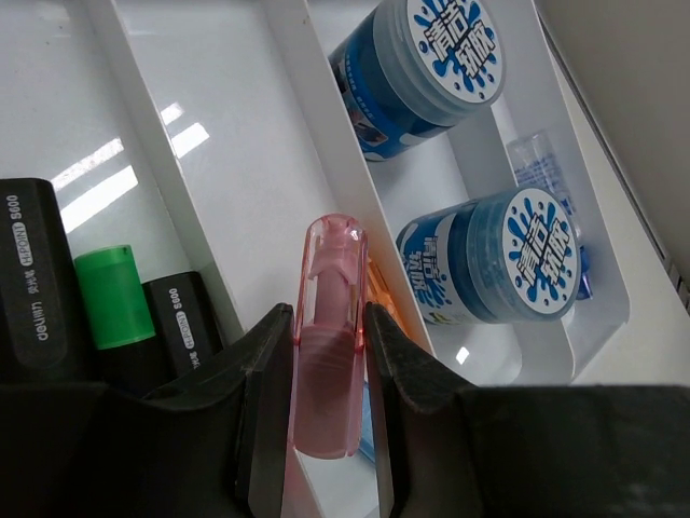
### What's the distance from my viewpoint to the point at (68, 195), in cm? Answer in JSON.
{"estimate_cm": 15.1}

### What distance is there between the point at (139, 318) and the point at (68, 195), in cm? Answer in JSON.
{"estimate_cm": 5.6}

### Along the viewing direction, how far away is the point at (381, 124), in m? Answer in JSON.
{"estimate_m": 0.196}

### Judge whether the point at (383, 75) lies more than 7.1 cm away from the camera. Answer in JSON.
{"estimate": true}

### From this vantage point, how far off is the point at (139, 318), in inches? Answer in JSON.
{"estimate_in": 5.4}

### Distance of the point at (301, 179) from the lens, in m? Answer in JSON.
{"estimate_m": 0.206}

